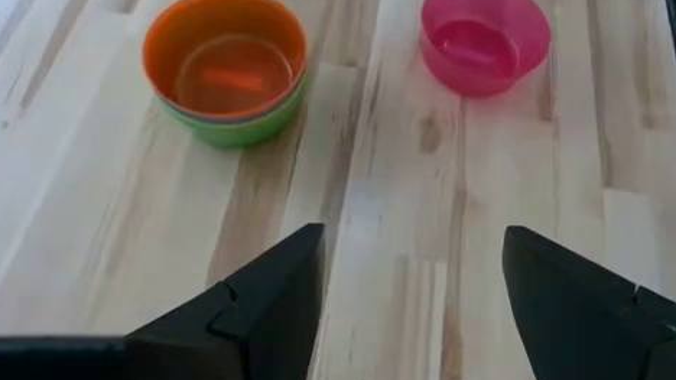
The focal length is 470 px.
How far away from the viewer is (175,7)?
35.6 centimetres

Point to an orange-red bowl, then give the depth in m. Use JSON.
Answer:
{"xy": [226, 55], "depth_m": 0.395}

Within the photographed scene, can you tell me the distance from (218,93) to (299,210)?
4.56 inches

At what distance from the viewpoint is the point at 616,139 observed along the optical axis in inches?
16.24

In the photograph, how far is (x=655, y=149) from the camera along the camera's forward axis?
16.14 inches

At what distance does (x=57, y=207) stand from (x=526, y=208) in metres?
0.368

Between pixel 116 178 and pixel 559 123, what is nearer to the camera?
pixel 116 178

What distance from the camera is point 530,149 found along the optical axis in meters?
0.404

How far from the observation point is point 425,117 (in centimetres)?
41.2

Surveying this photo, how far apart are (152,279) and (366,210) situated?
0.164 metres

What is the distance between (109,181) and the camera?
0.377 m

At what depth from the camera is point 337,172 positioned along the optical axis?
15.27 inches

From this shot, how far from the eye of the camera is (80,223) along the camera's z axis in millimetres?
364

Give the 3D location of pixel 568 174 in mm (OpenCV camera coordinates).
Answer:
(204, -14, 397)

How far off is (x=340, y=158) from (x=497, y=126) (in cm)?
14.7

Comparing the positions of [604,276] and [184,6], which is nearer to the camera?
[604,276]

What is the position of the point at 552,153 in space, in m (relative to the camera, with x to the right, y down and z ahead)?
(0.193, -0.032, 0.404)

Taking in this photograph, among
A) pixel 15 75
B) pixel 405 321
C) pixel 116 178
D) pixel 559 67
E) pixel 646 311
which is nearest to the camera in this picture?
pixel 646 311
